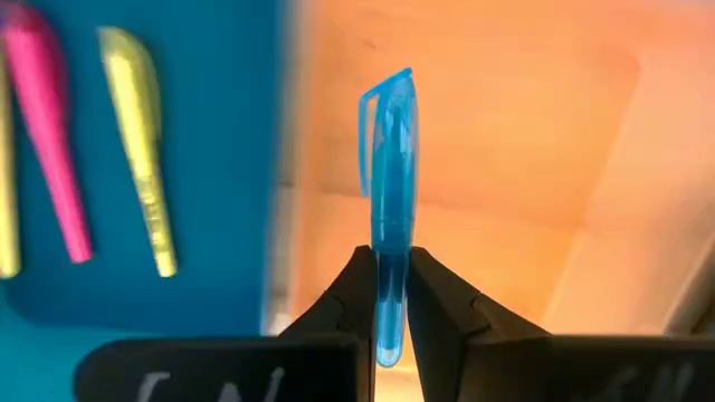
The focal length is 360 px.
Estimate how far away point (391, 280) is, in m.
0.10
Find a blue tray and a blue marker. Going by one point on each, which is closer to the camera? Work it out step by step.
Blue tray: at (218, 168), depth ≈ 20.5 cm
Blue marker: at (389, 223), depth ≈ 9.8 cm
Depths: 9.8 < 20.5
Answer: blue marker
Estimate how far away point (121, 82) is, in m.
0.17
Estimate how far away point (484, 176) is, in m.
0.21
